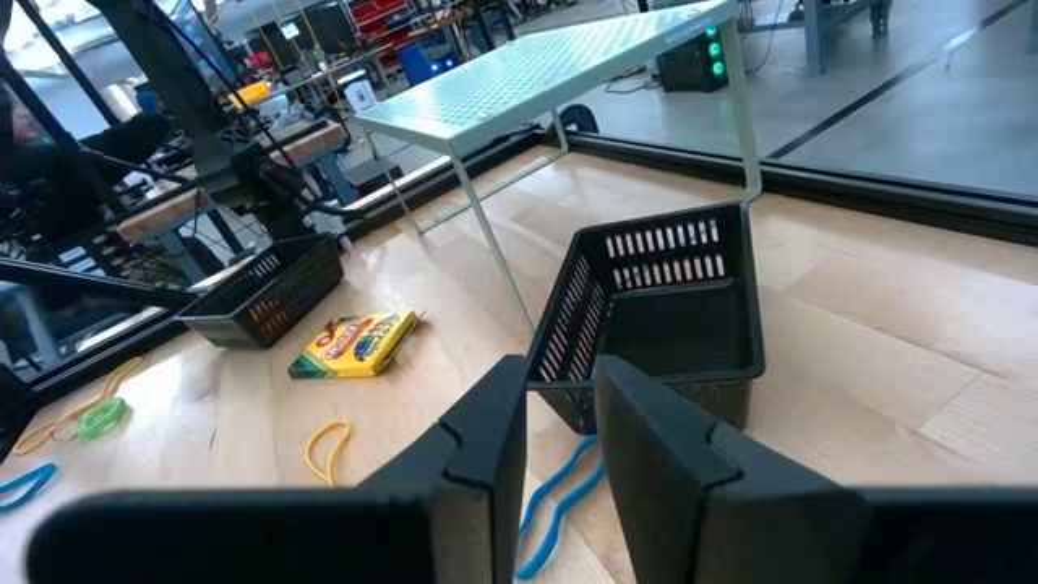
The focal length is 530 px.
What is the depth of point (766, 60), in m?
3.459
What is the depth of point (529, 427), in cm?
30.8
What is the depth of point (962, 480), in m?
0.202
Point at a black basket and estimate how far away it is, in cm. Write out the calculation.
Pixel: (257, 302)
Opposite edges: (211, 340), (335, 246)
Span in the image = sqrt((335 - 211)^2 + (340 - 246)^2) = 156 px
Physical span: about 16.0 cm
Depth = focal length * physical span / span in the image = 530 * 16.0 / 156 = 54.4 cm
